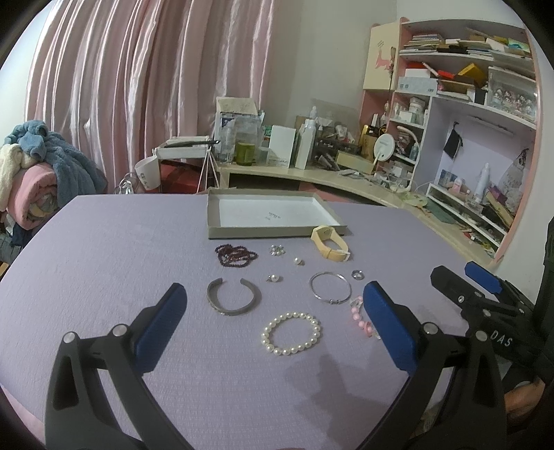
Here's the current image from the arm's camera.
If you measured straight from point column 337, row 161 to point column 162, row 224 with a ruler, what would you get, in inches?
Roughly 38.4 in.

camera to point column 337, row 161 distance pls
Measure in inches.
The depth is 43.4 in.

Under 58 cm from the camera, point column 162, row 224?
yep

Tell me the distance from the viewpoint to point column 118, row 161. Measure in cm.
The depth is 90.3 cm.

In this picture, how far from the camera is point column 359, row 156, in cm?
Estimated at 114.4 cm.

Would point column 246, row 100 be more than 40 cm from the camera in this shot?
yep

